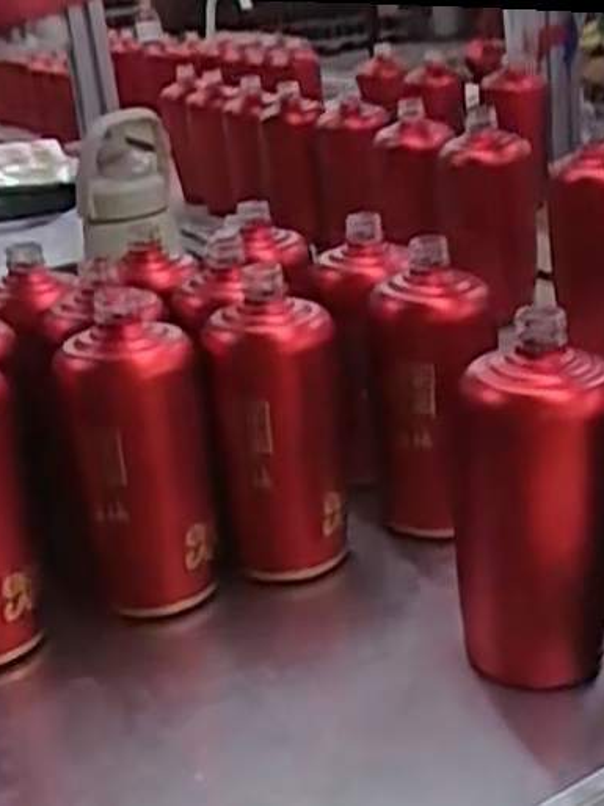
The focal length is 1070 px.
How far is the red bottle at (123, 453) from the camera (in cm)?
63.2
